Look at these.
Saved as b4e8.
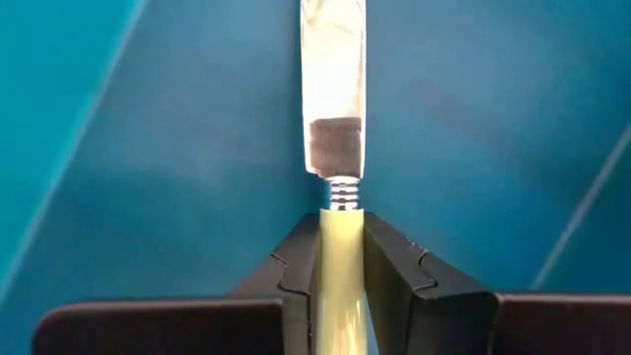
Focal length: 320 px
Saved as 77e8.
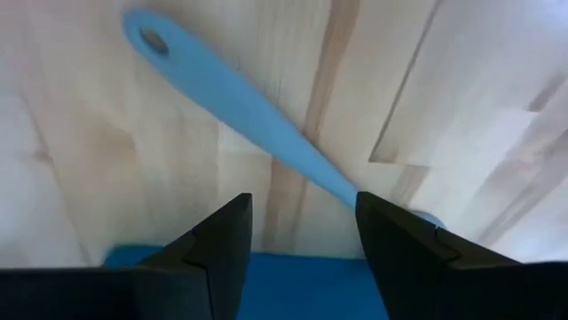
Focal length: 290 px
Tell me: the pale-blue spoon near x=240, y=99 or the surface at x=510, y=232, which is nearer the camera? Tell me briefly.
Going with the pale-blue spoon near x=240, y=99.
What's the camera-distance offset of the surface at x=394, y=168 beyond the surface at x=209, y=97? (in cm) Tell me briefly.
That's about 4.1 centimetres.
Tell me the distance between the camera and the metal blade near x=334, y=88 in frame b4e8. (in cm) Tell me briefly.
Close to 9.2 centimetres.
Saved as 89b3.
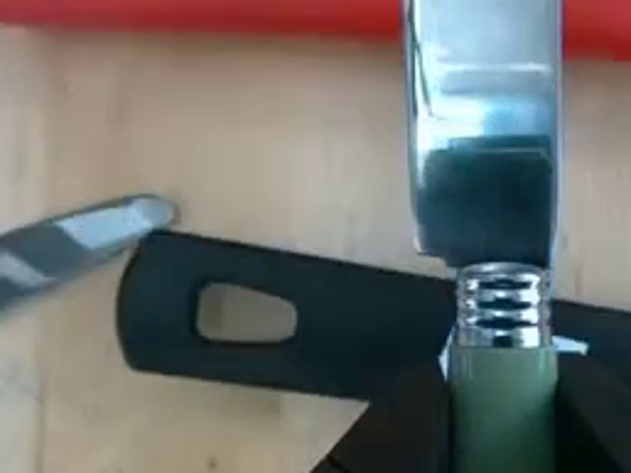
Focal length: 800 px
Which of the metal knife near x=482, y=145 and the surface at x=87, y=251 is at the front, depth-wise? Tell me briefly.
The metal knife near x=482, y=145 is closer.
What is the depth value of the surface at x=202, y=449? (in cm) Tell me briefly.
I'd say 14.8 centimetres.
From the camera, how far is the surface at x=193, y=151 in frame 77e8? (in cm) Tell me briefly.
15.9 centimetres, roughly.
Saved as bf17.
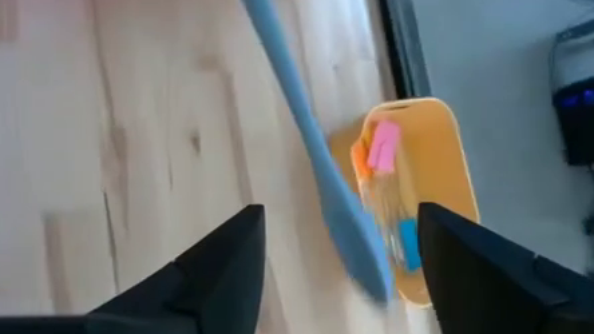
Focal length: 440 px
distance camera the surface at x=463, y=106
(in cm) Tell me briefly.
Roughly 208.8 centimetres from the viewpoint.
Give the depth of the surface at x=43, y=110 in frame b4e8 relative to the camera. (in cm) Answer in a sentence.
The camera is 9.7 centimetres from the surface at x=43, y=110 in frame b4e8.
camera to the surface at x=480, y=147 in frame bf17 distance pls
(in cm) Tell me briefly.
210.7 centimetres from the camera.
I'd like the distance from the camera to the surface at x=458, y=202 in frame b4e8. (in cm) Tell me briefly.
Its depth is about 11.0 centimetres.
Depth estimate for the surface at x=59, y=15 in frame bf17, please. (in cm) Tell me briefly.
Depth: 35.4 centimetres.
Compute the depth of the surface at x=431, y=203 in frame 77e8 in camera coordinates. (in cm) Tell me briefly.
Somewhere near 20.2 centimetres.
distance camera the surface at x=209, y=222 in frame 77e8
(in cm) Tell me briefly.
It's roughly 7.9 centimetres from the lens.
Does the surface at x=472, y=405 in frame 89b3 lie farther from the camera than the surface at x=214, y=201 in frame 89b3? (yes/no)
no
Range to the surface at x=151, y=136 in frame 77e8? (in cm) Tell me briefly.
Depth: 15.1 centimetres.
